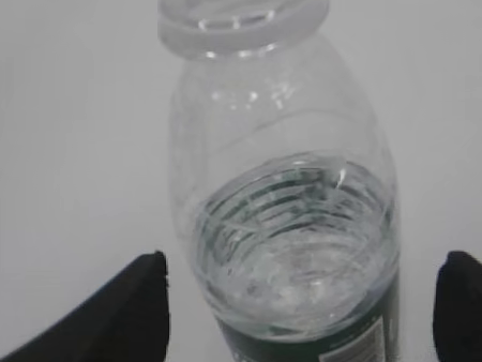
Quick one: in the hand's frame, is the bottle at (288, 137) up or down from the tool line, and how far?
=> down: 4.4cm
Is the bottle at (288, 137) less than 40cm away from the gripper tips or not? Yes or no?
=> yes
